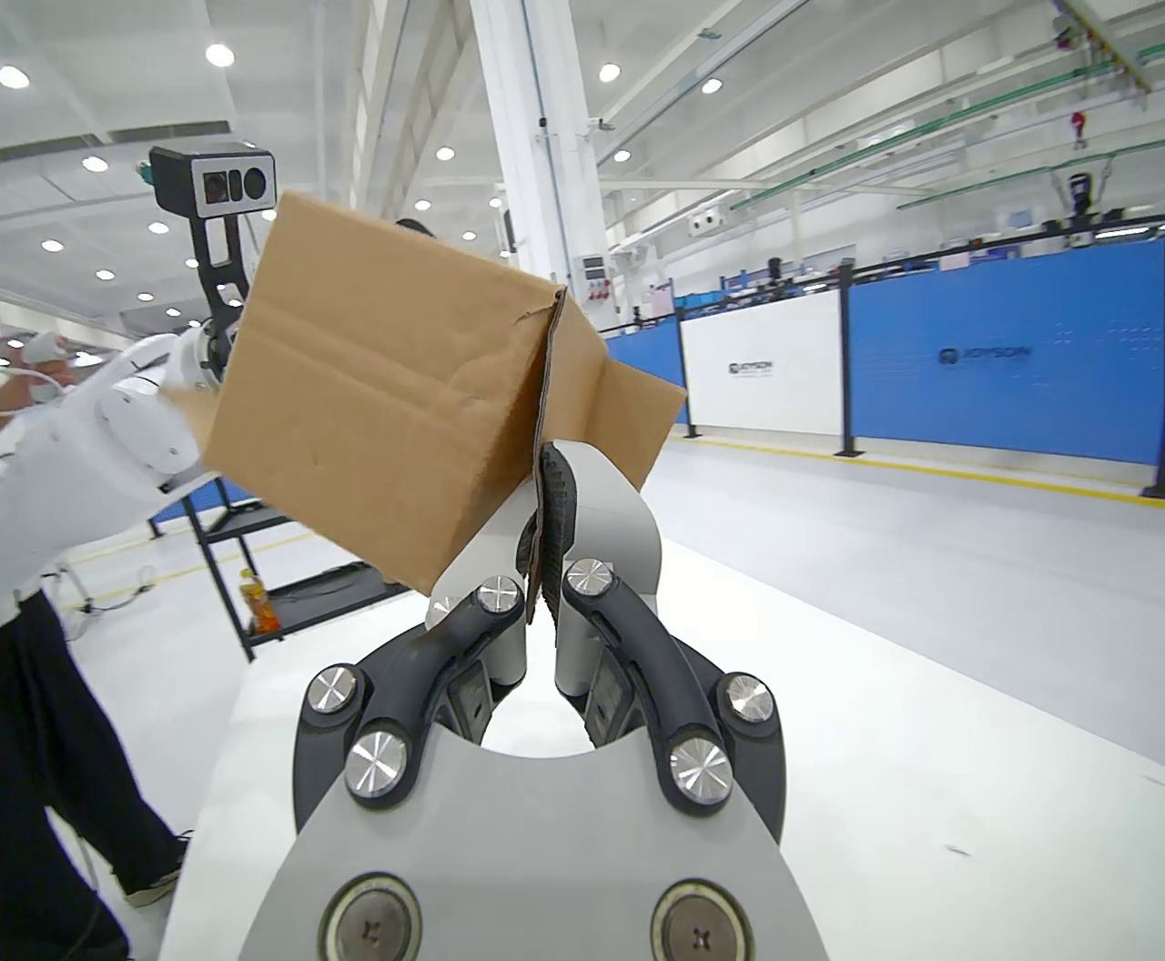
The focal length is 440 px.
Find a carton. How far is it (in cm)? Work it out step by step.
Pixel: (402, 375)
Edges: (361, 557), (500, 263)
Apparent span = √((500 − 361)² + (557 − 263)²) = 325 px
Actual span ≈ 8.5 cm
Distance from the camera = focal length × actual span ÷ apparent span = 440 × 8.5 ÷ 325 = 11.5 cm
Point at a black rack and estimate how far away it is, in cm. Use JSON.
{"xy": [338, 591], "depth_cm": 145.4}
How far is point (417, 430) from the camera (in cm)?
11.6
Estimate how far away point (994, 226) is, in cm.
334.3
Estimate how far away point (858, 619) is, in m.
1.366
